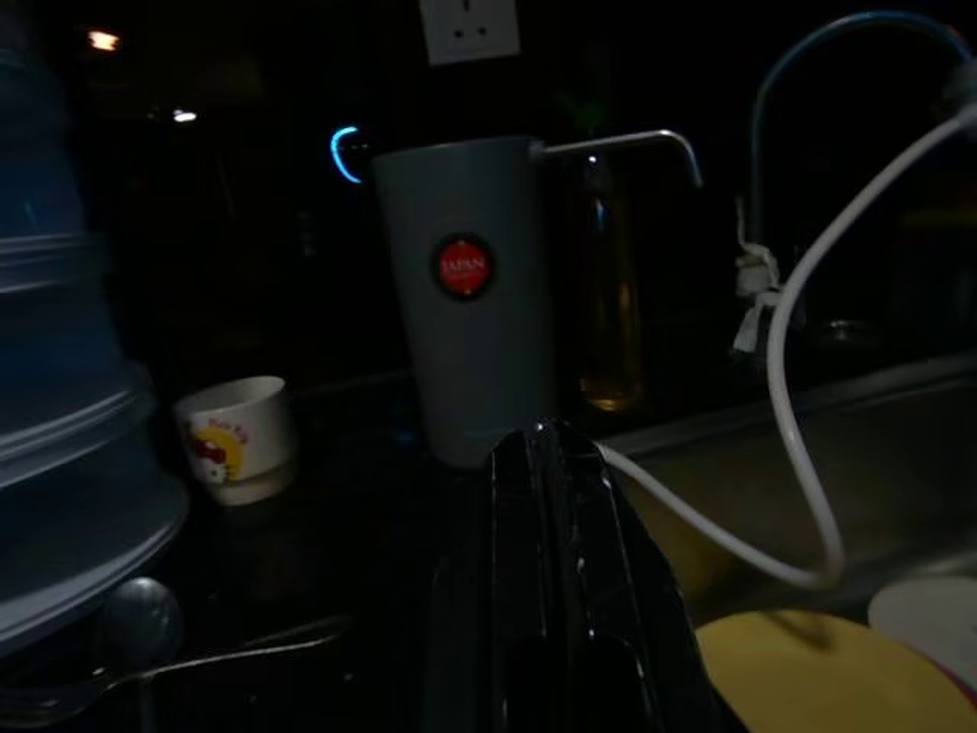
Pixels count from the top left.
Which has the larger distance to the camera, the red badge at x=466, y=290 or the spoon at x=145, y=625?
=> The red badge, by depth.
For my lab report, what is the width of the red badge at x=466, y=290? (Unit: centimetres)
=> I'd put it at 3.7cm.
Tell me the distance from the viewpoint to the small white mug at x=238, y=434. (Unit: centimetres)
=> About 44.7cm.
